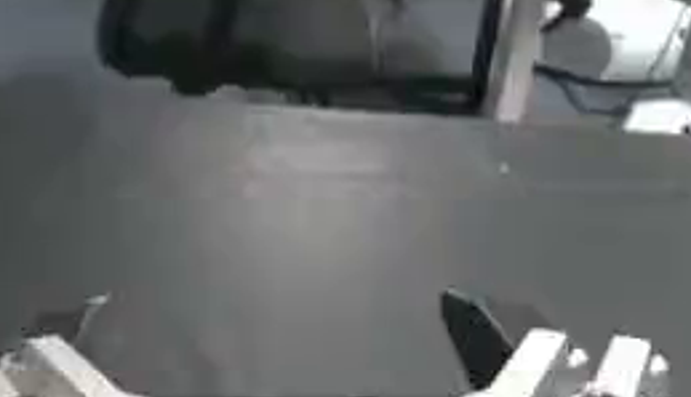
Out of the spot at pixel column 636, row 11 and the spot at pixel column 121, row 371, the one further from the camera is the spot at pixel column 636, row 11.
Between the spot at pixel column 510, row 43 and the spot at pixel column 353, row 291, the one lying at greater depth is the spot at pixel column 510, row 43.
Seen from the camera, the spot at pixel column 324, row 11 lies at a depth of 1.66 metres.
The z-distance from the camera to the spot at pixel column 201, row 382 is 0.37 metres.
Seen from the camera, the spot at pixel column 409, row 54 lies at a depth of 2.87 metres.
